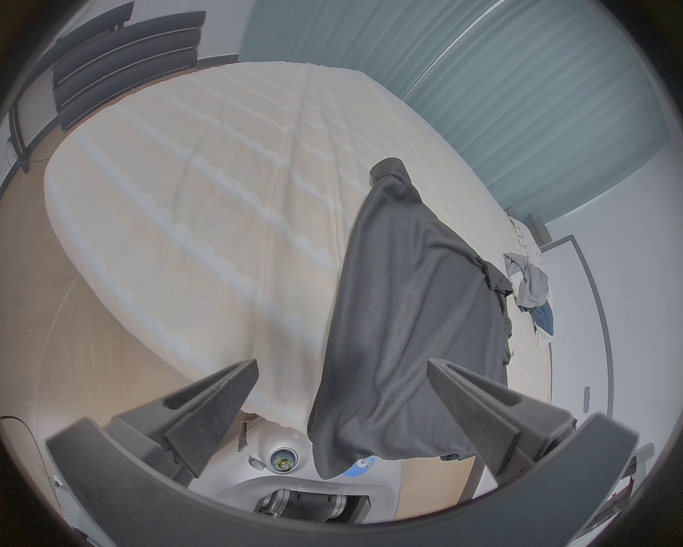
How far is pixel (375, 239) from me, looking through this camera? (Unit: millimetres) Around 231 mm.
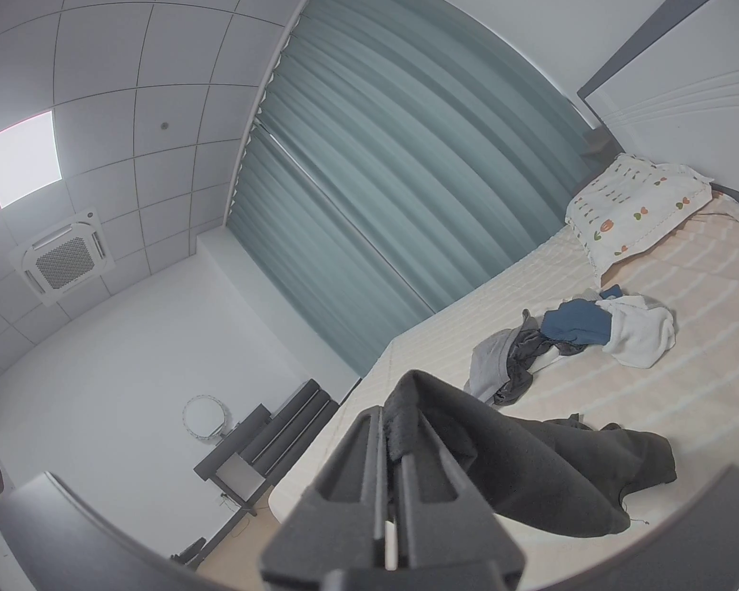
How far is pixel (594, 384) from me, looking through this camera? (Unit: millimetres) Around 361 mm.
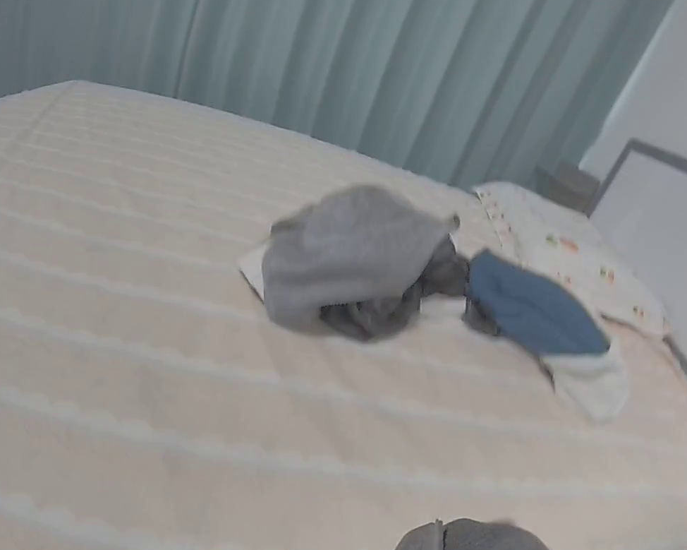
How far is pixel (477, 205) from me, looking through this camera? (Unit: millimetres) Around 1111 mm.
